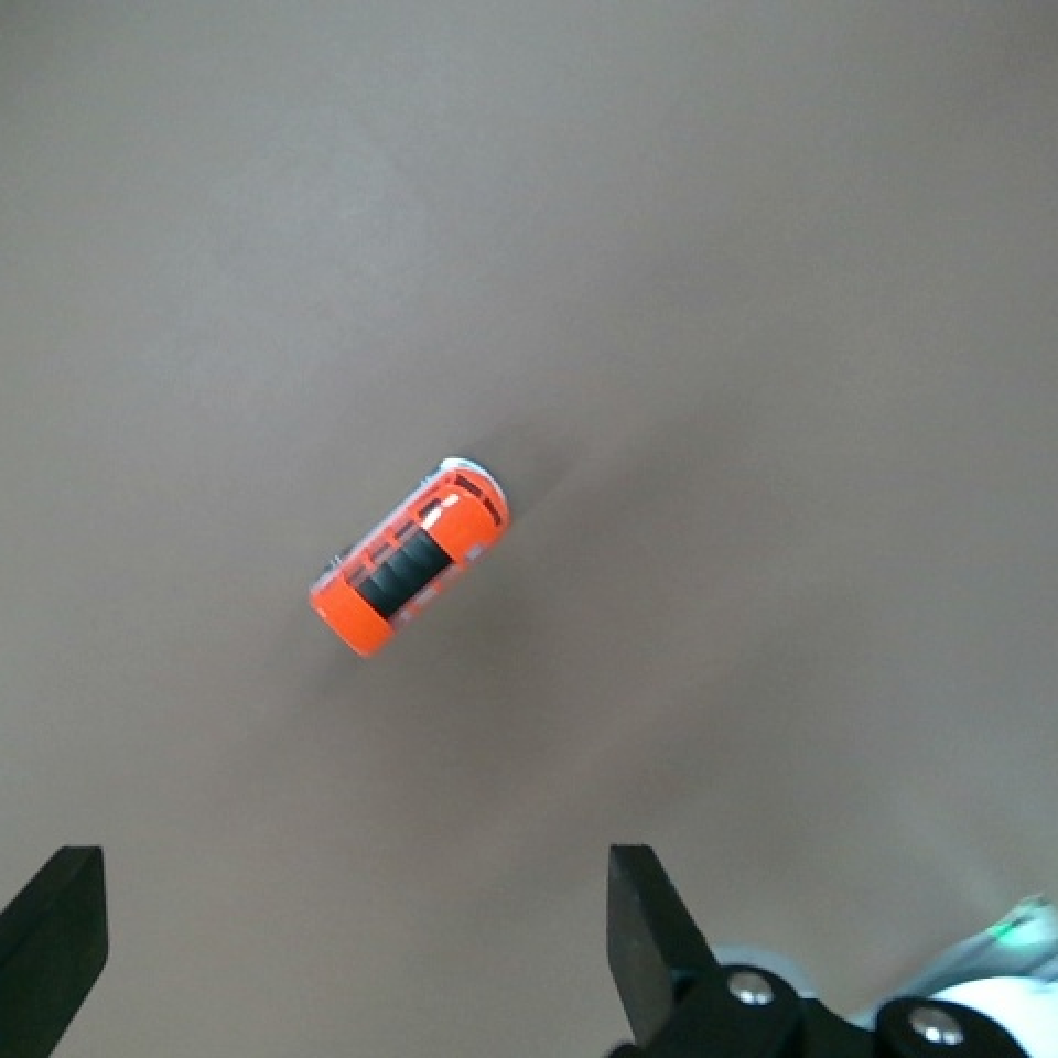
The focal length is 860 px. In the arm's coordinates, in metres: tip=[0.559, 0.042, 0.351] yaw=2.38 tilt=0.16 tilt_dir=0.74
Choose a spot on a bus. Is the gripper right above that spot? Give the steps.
Bus: pixel (406, 560)
Spot straight below the gripper: (399, 514)
Gap right in the picture ~ 0.004 m
Gap up in the picture ~ -0.023 m
Picture right, in the arm's axes = (cos(yaw), sin(yaw)) = (cos(2.38), sin(2.38)) = (-0.724, 0.690)
Picture up, in the arm's axes = (-sin(yaw), cos(yaw)) = (-0.690, -0.724)
Move = gap right * picture right + gap up * picture up = 0.004 * (-0.724, 0.690) + (-0.023) * (-0.690, -0.724) = (0.013, 0.019) m
New position = tip + move = (0.559, 0.042) + (0.013, 0.019) = (0.572, 0.061) m
Distance to move = sqrt(0.013**2 + 0.019**2) = 0.023 m
Lined up (within 0.02 m)? 0.023 >= 0.02, so no
